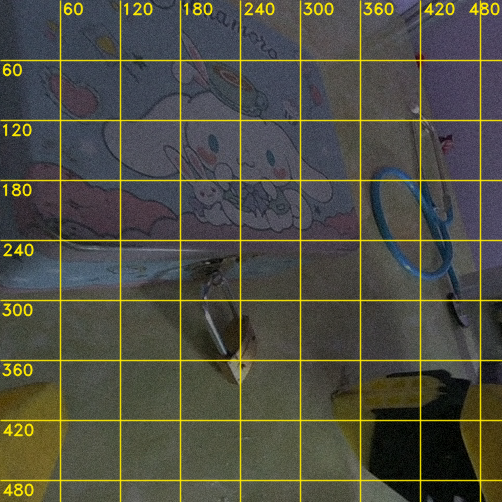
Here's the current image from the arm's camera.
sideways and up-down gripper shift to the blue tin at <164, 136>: Left 37 mm, up 36 mm.
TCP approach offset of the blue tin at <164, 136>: 82 mm.
